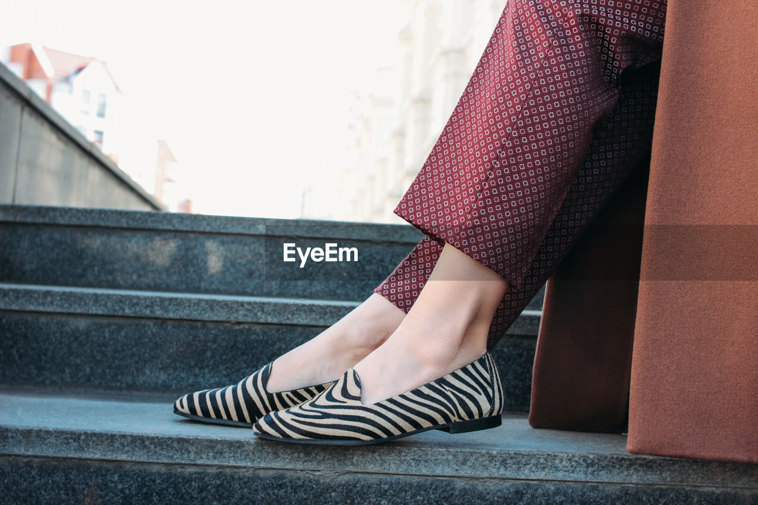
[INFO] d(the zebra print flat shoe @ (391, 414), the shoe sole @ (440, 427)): 57 mm
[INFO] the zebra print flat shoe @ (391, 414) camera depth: 905 mm
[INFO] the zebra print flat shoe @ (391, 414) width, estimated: 77 mm
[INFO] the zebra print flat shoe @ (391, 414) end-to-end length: 246 mm
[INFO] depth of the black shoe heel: 936 mm
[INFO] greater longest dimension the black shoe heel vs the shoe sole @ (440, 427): The shoe sole
